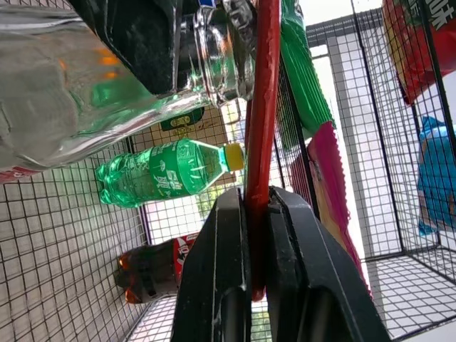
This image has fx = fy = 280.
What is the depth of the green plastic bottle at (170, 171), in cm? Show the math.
Physical size ~ 5.7 cm
Opposite edges: (165, 144), (175, 198)
Size in pixels = sqrt((175 - 165)**2 + (198 - 144)**2) = 55 px
Depth = focal length * physical size / size in pixels = 280 * 5.7 / 55 = 29.0 cm
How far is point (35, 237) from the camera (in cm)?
20.9
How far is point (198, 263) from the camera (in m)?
0.064
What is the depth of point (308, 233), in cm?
6.8
